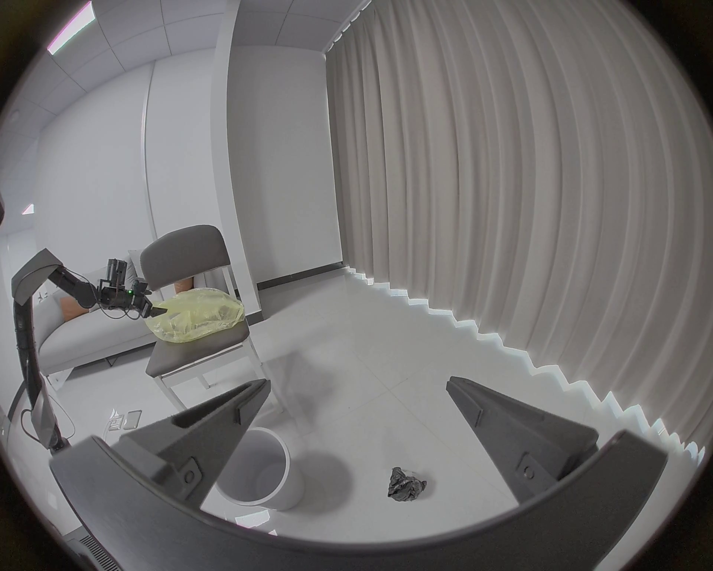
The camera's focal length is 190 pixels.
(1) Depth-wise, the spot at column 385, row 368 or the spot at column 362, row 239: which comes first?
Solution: spot at column 385, row 368
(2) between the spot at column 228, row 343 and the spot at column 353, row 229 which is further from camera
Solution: spot at column 353, row 229
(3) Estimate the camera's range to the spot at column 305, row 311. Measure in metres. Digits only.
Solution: 1.56
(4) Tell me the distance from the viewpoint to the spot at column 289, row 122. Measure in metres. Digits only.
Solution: 1.66
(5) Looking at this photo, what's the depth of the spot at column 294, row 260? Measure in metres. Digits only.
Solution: 2.18
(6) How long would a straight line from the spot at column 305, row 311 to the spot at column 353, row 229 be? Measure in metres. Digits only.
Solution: 1.02
